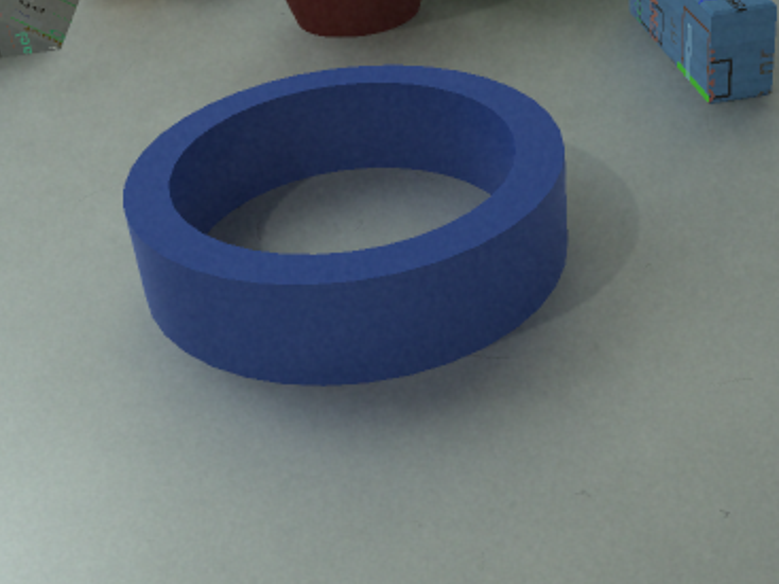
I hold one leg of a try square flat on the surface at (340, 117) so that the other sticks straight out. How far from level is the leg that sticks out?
0 degrees
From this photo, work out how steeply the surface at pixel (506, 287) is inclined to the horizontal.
90 degrees
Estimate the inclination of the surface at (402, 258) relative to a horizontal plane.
0 degrees
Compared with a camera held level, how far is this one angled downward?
35 degrees
